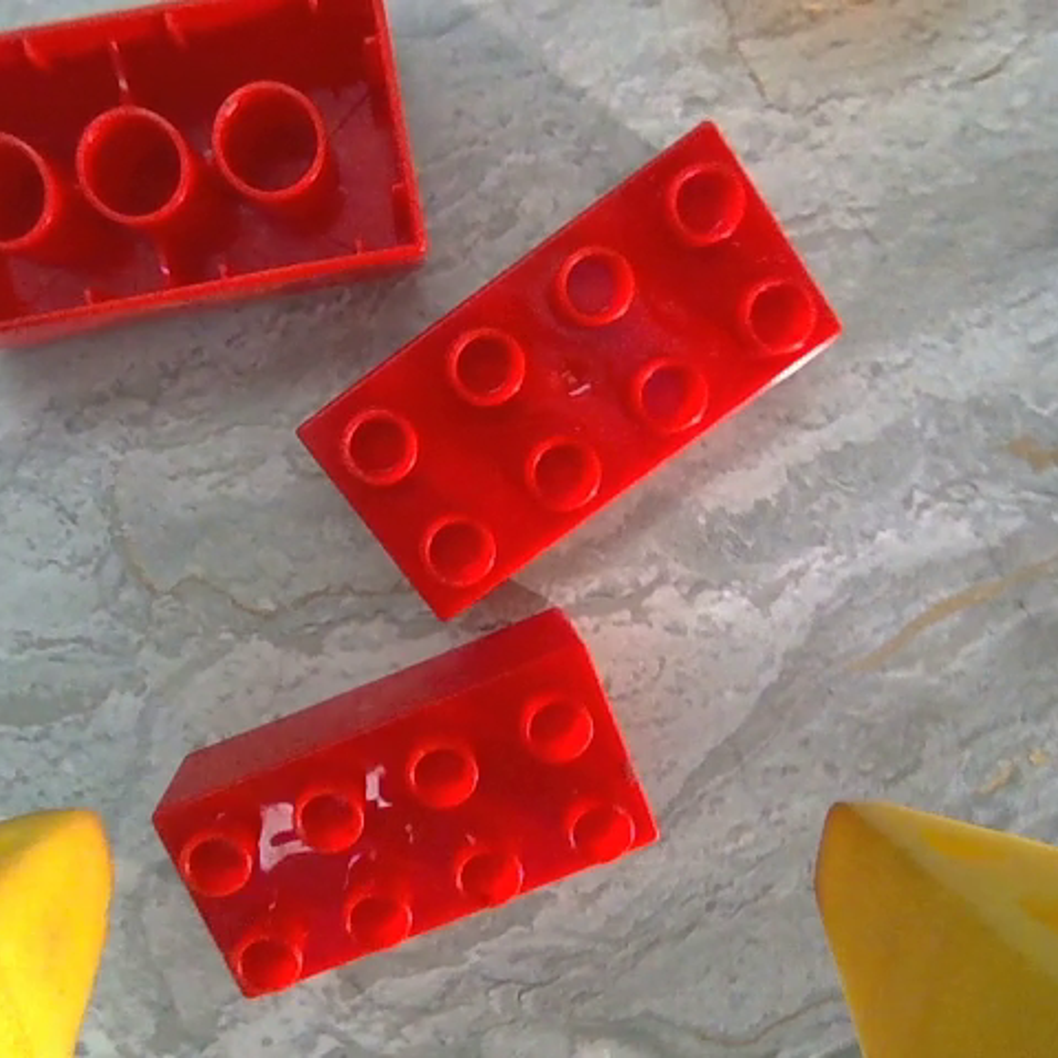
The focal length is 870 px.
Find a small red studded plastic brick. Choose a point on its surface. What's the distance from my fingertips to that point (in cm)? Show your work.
Where the fingertips would meet: at (459, 855), depth ≈ 9.3 cm
Small red studded plastic brick: at (384, 814), depth ≈ 11.5 cm
Ahead = object depth - fingertip depth = 11.5 - 9.3 = 2.2 cm
Right of the fingertips ≈ -1.0 cm
Down from the fingertips ≈ 0.3 cm
Distance = √(ahead² + right² + down²) = √(2.2² + (-1.0)² + 0.3²) = 2.4 cm
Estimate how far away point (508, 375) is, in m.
0.105
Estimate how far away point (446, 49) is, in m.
0.118
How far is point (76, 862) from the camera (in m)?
0.087
